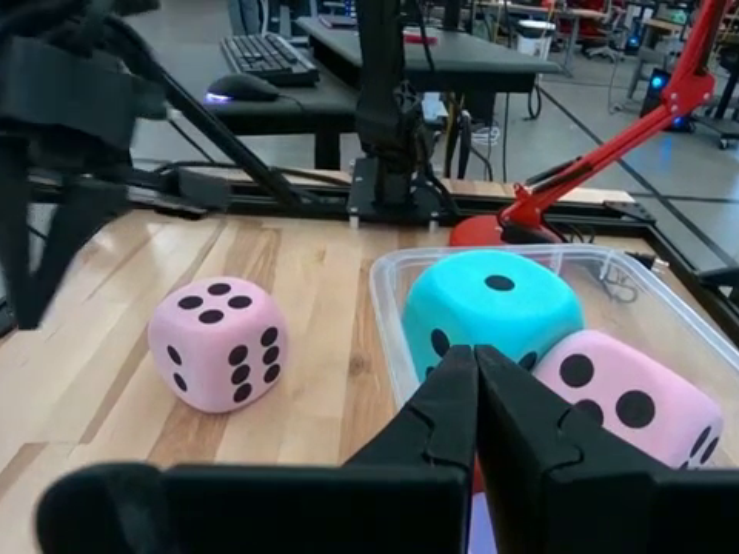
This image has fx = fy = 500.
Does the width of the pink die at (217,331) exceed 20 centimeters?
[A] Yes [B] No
B

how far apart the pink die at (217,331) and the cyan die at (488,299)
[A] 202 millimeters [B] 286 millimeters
A

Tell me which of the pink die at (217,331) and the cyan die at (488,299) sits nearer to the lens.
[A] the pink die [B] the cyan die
B

